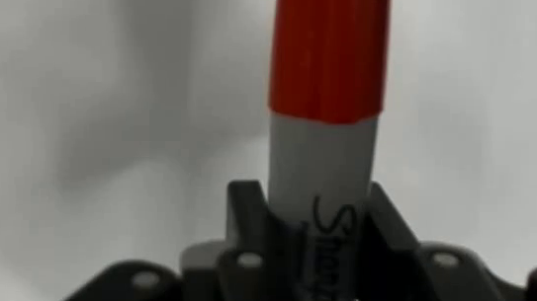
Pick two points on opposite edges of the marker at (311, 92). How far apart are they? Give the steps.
Actual span ≈ 2.2 cm
Edge pixels: (270, 90), (382, 98)
Span in pixels = √((382 − 270)² + (98 − 90)²) = 112 px
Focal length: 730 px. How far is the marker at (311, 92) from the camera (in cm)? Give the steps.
Depth = focal length × actual span ÷ span in pixels = 730 × 2.2 ÷ 112 = 14.3 cm
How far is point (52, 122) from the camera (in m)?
0.227
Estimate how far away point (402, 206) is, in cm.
24.4
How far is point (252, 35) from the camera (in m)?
0.225
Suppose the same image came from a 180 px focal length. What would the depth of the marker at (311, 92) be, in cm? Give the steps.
Depth = focal length × actual span ÷ span in pixels = 180 × 2.2 ÷ 112 = 3.5 cm
